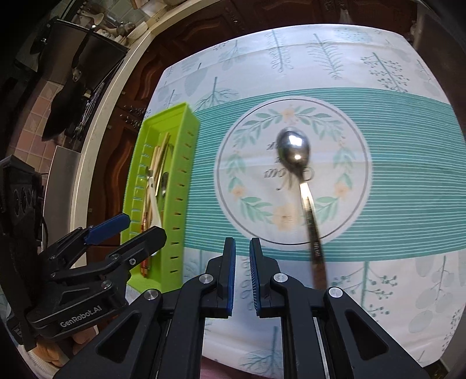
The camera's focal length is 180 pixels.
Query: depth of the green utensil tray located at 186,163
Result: 25.1 cm
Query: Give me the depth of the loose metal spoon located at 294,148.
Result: 19.6 cm
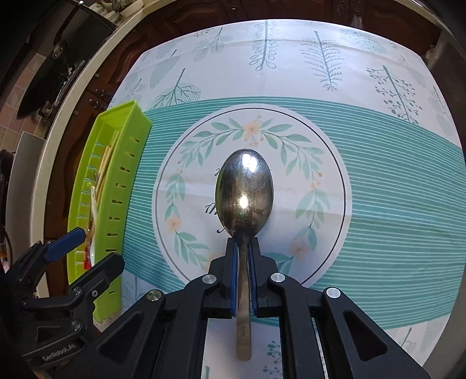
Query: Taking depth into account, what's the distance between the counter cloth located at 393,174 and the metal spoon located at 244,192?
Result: 14.7 cm
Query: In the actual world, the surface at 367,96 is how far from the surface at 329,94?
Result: 4.9 cm
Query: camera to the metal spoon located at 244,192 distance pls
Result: 12.3 cm
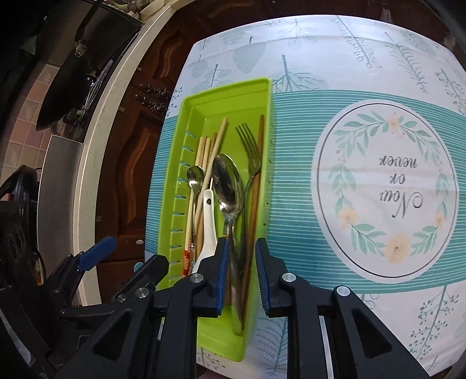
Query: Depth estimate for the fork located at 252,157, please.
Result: 19.5 cm
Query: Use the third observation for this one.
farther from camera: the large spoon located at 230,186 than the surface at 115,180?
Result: no
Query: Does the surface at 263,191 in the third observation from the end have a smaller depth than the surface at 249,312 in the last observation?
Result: no
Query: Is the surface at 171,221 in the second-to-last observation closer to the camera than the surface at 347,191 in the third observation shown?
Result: no
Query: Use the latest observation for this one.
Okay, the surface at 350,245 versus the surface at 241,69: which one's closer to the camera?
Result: the surface at 350,245
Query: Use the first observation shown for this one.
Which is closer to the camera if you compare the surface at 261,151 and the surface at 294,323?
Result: the surface at 294,323
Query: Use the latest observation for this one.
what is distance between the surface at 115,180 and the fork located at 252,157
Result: 29.9 cm
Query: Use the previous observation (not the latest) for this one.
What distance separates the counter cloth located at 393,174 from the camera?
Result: 12.6 cm
